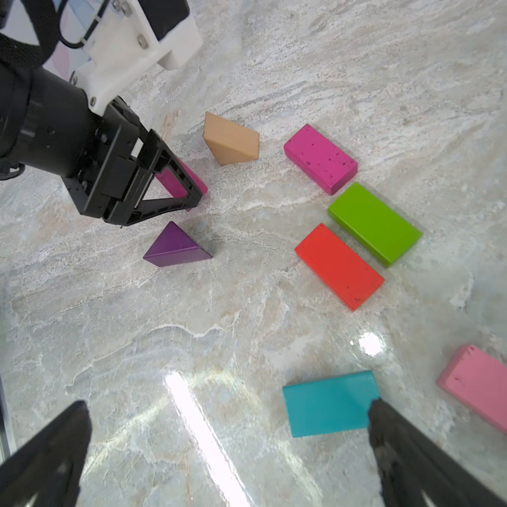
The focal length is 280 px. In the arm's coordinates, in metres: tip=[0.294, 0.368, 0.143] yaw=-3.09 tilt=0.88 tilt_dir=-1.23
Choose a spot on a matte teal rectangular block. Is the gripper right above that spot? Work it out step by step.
Matte teal rectangular block: pixel (328, 405)
Where the gripper would land: (288, 393)
Gap right in the image ≈ 0.027 m
Gap up in the image ≈ -0.006 m
Image right, in the arm's axes = (cos(yaw), sin(yaw)) = (cos(-3.09), sin(-3.09)) = (-0.999, -0.052)
Image up, in the arm's axes = (-sin(yaw), cos(yaw)) = (0.052, -0.999)
Move = gap right * image right + gap up * image up = 0.027 * (-0.999, -0.052) + (-0.006) * (0.052, -0.999) = (-0.027, 0.005) m
Goal = tip + move = (0.294, 0.368) + (-0.027, 0.005) = (0.267, 0.373) m
Distance to move = sqrt((-0.027)^2 + 0.005^2) = 0.027 m
Lined up (within 0.02 m)? 0.027 >= 0.02, so no
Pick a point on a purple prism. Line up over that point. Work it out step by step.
Purple prism: pixel (173, 249)
Where the gripper would land: (288, 393)
Gap right in the image ≈ -0.089 m
Gap up in the image ≈ 0.105 m
Image right, in the arm's axes = (cos(yaw), sin(yaw)) = (cos(-3.09), sin(-3.09)) = (-0.999, -0.052)
Image up, in the arm's axes = (-sin(yaw), cos(yaw)) = (0.052, -0.999)
Move = gap right * image right + gap up * image up = -0.089 * (-0.999, -0.052) + 0.105 * (0.052, -0.999) = (0.094, -0.100) m
Goal = tip + move = (0.294, 0.368) + (0.094, -0.100) = (0.388, 0.268) m
Distance to move = sqrt(0.094^2 + (-0.100)^2) = 0.137 m
Lined up before moving (within 0.02 m)? 0.137 >= 0.02, so no
